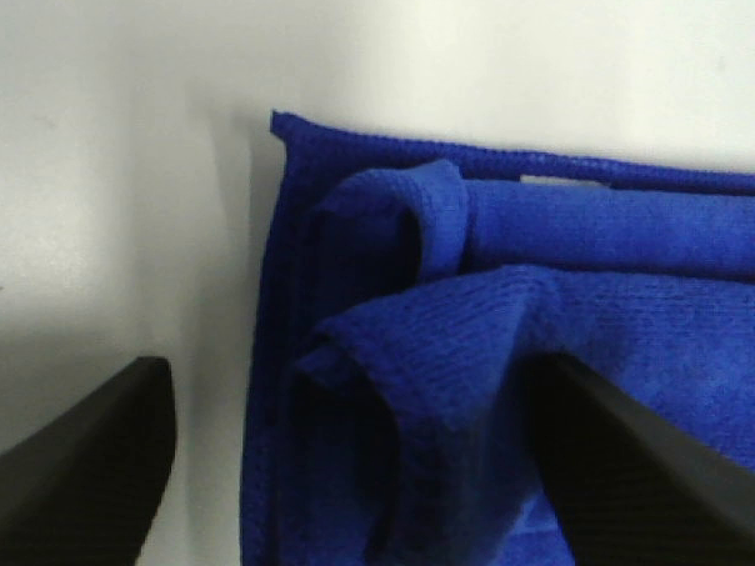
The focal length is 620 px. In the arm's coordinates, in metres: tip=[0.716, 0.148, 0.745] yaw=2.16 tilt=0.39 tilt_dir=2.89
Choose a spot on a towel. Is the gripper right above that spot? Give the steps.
Towel: at (423, 271)
Where the gripper would land: (352, 401)
Gap right in the image ~ 0.012 m
Gap up in the image ~ 0.026 m
Image right, in the arm's axes = (cos(yaw), sin(yaw)) = (cos(2.16), sin(2.16)) = (-0.556, 0.831)
Image up, in the arm's axes = (-sin(yaw), cos(yaw)) = (-0.831, -0.556)
Move = gap right * image right + gap up * image up = 0.012 * (-0.556, 0.831) + 0.026 * (-0.831, -0.556) = (-0.028, -0.004) m
New position = tip + move = (0.716, 0.148) + (-0.028, -0.004) = (0.688, 0.144) m
Length of the move = sqrt((-0.028)**2 + (-0.004)**2) = 0.028 m
Lined up (within 0.02 m)? 0.028 >= 0.02, so no
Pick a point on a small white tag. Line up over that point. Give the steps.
Small white tag: at (525, 178)
Where the gripper would land: (352, 401)
Gap right in the image ~ 0.045 m
Gap up in the image ~ 0.043 m
Image right, in the arm's axes = (cos(yaw), sin(yaw)) = (cos(2.16), sin(2.16)) = (-0.556, 0.831)
Image up, in the arm's axes = (-sin(yaw), cos(yaw)) = (-0.831, -0.556)
Move = gap right * image right + gap up * image up = 0.045 * (-0.556, 0.831) + 0.043 * (-0.831, -0.556) = (-0.061, 0.013) m
New position = tip + move = (0.716, 0.148) + (-0.061, 0.013) = (0.655, 0.161) m
Length of the move = sqrt((-0.061)**2 + 0.013**2) = 0.062 m
Lined up before the move (within 0.02 m)? 0.062 >= 0.02, so no
